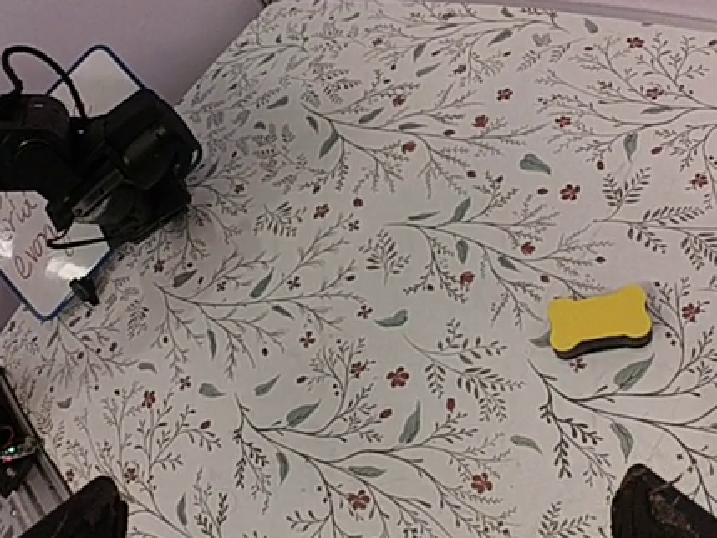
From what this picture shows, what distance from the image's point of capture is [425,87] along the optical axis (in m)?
0.580

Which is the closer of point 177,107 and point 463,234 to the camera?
point 463,234

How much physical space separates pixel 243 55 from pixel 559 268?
59.4 centimetres

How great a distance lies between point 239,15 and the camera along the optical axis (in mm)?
897

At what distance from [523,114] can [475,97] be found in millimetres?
60

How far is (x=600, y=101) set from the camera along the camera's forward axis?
46.8 centimetres

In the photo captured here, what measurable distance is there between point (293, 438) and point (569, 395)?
0.210m

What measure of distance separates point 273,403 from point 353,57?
16.90 inches

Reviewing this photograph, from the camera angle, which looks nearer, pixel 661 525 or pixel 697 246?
pixel 661 525

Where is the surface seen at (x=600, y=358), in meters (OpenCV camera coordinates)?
(0.163, 0.063, 0.361)

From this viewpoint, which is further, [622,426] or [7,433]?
[7,433]

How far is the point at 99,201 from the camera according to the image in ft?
1.441

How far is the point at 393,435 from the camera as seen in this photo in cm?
40.0

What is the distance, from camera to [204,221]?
24.57 inches

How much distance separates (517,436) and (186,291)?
368mm

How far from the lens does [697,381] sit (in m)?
0.321

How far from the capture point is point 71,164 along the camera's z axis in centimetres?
39.8

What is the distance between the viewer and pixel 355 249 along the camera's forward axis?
505 millimetres

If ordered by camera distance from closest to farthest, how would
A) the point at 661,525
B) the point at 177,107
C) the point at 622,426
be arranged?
the point at 661,525 < the point at 622,426 < the point at 177,107

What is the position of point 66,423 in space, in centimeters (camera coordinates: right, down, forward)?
(-31.7, 17.3, 55.2)

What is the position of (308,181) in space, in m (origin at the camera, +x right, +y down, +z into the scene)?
(-0.052, -0.090, 0.581)

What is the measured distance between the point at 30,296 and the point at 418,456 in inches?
20.31

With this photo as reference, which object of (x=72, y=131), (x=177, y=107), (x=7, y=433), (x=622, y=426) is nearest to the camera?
(x=622, y=426)
